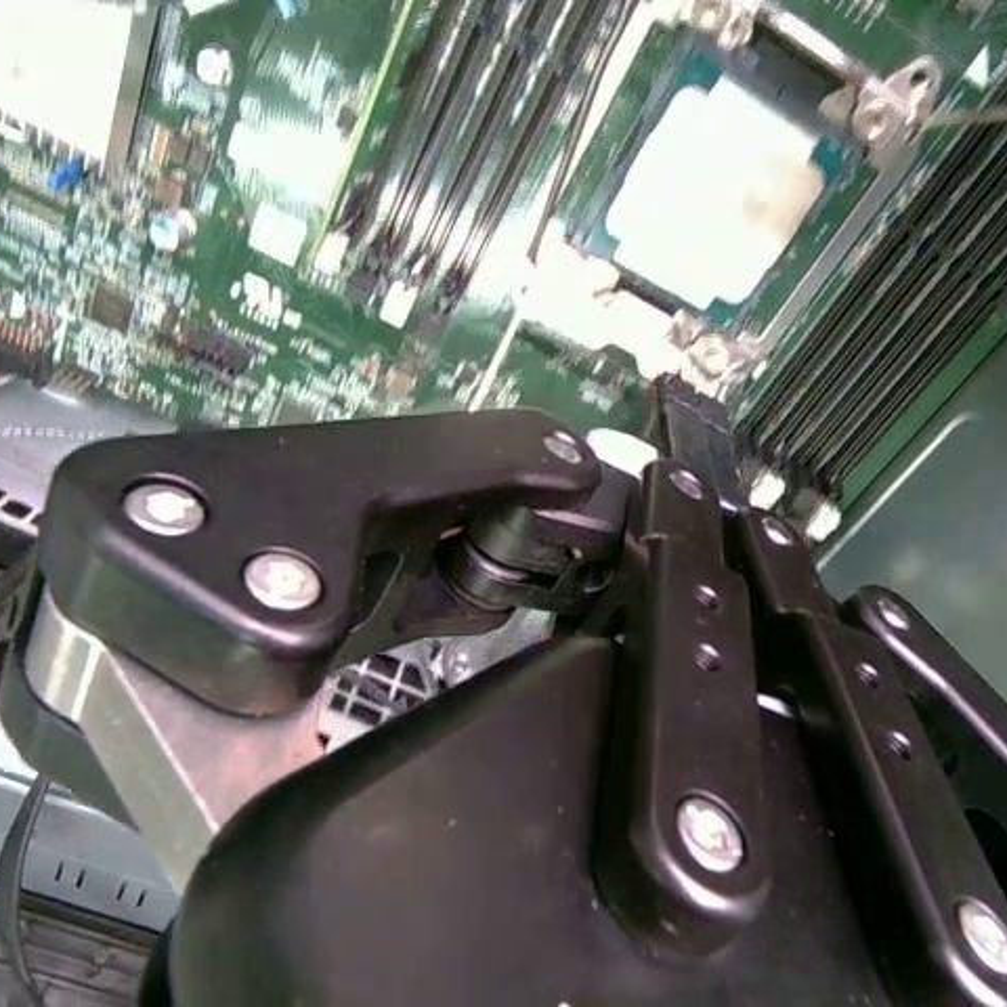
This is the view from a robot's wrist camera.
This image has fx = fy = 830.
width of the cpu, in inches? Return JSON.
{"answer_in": 1.7}
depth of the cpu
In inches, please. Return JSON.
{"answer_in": 7.9}
